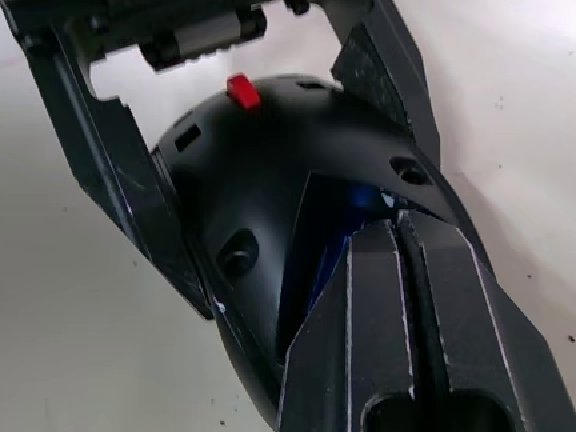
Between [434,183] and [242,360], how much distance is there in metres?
0.054

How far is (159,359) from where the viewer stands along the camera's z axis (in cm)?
12.7

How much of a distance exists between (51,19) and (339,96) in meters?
0.068

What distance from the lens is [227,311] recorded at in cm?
10.4

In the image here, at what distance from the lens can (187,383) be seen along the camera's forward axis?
122 millimetres

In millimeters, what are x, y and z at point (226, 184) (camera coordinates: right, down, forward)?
(-13, -7, 117)

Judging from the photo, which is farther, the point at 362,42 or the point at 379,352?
the point at 362,42

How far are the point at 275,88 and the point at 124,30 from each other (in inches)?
1.59

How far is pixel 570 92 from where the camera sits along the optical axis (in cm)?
14.9

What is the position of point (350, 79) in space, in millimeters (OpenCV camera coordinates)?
(17, -38, 144)

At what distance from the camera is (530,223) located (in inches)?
4.97

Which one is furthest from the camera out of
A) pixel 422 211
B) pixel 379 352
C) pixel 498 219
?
pixel 498 219

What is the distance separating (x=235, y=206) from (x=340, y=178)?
0.075 ft

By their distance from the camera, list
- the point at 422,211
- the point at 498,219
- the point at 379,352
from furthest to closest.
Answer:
the point at 498,219
the point at 422,211
the point at 379,352

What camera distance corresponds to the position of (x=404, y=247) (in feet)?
0.289

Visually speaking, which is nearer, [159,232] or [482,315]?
[482,315]

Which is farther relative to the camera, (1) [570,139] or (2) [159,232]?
(1) [570,139]

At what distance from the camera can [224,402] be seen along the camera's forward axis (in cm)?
11.7

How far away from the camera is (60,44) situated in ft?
0.402

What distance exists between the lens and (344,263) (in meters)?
0.076

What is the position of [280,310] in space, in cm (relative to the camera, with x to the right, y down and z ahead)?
(-0.1, 1.7, 9.8)

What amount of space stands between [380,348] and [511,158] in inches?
3.92
